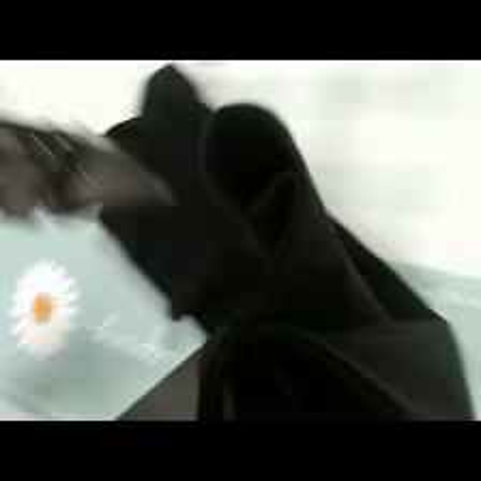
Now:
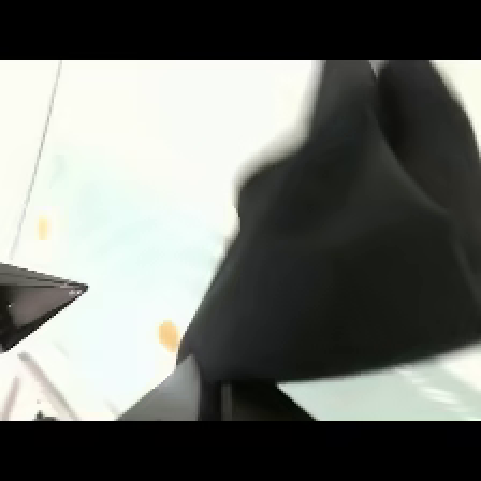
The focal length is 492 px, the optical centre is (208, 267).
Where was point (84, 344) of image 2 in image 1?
out of view
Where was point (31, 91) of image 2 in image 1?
out of view
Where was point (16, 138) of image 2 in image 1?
out of view
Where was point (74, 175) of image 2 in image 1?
out of view
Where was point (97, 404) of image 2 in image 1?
out of view
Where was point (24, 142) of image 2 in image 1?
out of view
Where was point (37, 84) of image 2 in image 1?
out of view
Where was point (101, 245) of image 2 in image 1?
out of view
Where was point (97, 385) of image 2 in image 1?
out of view
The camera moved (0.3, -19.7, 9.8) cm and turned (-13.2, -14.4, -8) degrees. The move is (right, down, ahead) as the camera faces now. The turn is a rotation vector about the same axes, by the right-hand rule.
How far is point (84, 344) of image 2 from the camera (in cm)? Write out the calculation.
Match in image 1: out of view, so can't triangulate
Depth by eye ≈ 67.9 cm
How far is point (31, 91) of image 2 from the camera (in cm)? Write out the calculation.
Match in image 1: out of view, so can't triangulate
Depth by eye ≈ 80.9 cm
